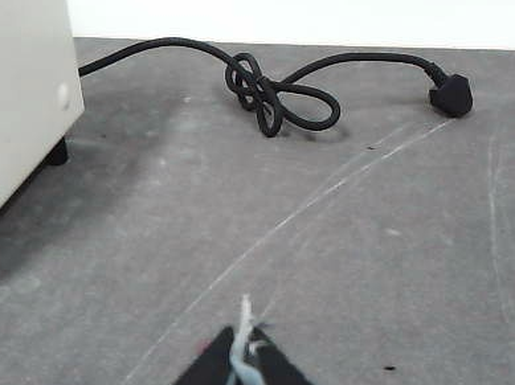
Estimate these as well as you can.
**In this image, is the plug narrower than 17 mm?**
no

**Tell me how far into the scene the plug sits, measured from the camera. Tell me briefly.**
The estimated depth of the plug from the camera is 526 mm.

